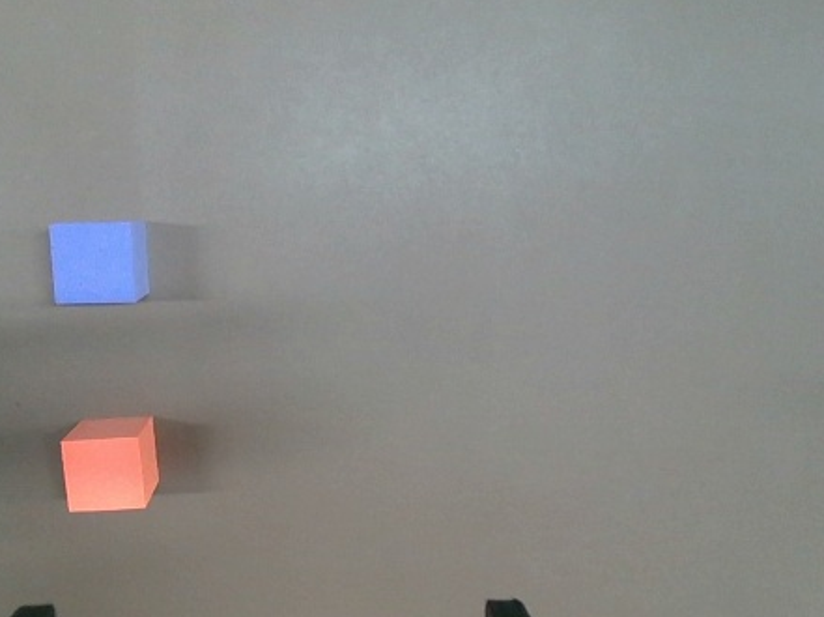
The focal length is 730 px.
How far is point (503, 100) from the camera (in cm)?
57.8
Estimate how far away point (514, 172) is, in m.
0.59
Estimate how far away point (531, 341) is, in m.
0.62
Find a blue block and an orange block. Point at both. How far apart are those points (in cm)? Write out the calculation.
Blue block: at (98, 258), depth ≈ 53.8 cm
Orange block: at (111, 455), depth ≈ 57.0 cm
Gap across the image ≈ 15.1 cm
Depth gap = 57.0 - 53.8 = 3.2 cm
Total distance = sqrt(gap across the image^2 + depth gap^2) = sqrt(15.1^2 + 3.2^2) = 15.4 cm
